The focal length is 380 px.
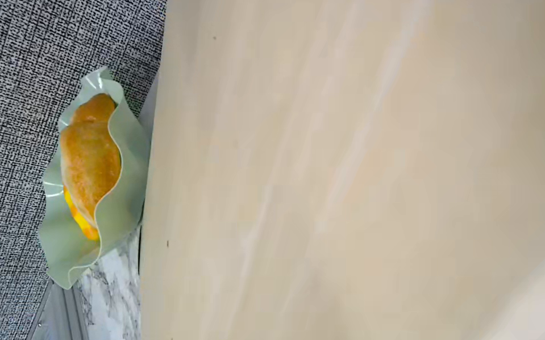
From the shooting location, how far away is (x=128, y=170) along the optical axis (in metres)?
0.361

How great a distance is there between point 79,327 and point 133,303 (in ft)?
0.517

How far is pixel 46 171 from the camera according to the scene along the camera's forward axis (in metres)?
0.501

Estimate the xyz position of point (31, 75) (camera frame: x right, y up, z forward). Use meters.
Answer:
(-0.305, 0.111, 0.476)

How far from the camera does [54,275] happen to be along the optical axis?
42.5 cm

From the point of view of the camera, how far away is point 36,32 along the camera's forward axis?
0.458 metres

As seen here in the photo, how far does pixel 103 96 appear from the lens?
1.382 ft

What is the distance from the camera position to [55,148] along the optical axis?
534mm

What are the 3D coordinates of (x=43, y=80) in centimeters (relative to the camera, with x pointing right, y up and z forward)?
(-29.6, 10.7, 48.6)

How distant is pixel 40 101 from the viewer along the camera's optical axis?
497 millimetres

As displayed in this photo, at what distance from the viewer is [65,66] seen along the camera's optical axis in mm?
492

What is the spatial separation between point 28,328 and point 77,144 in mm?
454

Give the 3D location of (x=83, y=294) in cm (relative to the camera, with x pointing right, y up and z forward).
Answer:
(-25.0, -15.4, 48.7)

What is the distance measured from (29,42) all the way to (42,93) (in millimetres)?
62

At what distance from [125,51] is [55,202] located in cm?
21.1

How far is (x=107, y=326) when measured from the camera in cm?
41.5
